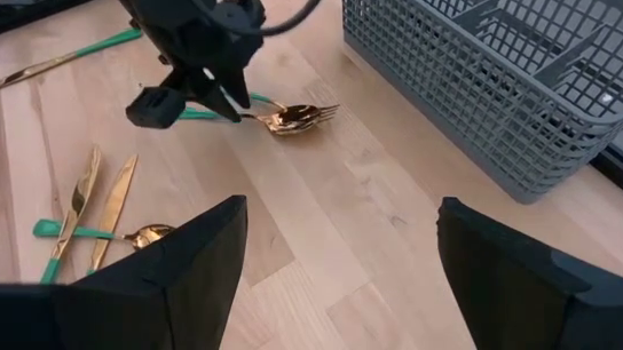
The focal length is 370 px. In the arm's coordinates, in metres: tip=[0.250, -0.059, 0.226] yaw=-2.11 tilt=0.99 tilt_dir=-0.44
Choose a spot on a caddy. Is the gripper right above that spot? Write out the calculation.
Caddy: at (489, 53)
Going straight down, the gripper lands at: (362, 339)
Error right in the image: about 0.114 m
Error up in the image: about 0.176 m
Image right, in the arm's axes = (cos(yaw), sin(yaw)) = (cos(-2.11), sin(-2.11)) = (-0.513, -0.858)
Image up, in the arm's axes = (-sin(yaw), cos(yaw)) = (0.858, -0.513)
Move = error right * image right + error up * image up = 0.114 * (-0.513, -0.858) + 0.176 * (0.858, -0.513) = (0.093, -0.188) m
New position = tip + move = (0.250, -0.059) + (0.093, -0.188) = (0.343, -0.247) m
Distance to move = sqrt(0.093^2 + (-0.188)^2) = 0.210 m
Lined up (within 0.02 m)? 0.210 >= 0.02, so no
